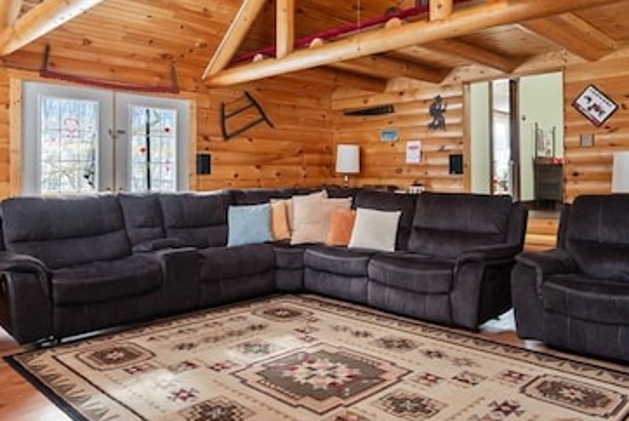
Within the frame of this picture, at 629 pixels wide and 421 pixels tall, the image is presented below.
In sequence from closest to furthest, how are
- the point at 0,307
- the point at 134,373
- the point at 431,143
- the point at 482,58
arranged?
the point at 134,373
the point at 0,307
the point at 482,58
the point at 431,143

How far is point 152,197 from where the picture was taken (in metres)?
4.72

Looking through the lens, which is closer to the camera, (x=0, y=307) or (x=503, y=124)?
(x=0, y=307)

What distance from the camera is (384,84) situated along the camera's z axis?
23.4 ft

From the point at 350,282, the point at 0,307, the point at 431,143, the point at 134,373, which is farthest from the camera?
the point at 431,143

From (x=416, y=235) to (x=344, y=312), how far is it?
899 mm

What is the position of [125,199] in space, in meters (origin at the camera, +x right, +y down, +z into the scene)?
(-1.61, -0.11, 4.59)

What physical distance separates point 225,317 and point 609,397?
2.58 meters

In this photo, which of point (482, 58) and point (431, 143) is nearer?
point (482, 58)

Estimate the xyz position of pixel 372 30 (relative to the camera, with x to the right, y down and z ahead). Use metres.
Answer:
(0.51, -1.57, 4.47)

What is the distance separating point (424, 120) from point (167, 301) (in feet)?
13.5

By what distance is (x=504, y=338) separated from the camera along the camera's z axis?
11.5 ft

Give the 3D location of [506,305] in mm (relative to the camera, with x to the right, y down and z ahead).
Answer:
(1434, 698, 3893)

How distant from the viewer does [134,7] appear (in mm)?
5160

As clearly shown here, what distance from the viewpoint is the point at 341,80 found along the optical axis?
7325 millimetres

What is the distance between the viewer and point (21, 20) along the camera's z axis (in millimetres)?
4048

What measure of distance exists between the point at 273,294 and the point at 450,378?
7.29 feet

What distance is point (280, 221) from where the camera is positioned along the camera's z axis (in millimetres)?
5181

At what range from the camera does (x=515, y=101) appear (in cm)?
683

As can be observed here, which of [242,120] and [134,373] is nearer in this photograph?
[134,373]

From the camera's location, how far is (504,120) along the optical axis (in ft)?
24.3

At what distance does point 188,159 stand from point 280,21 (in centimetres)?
204

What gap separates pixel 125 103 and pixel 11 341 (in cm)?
299
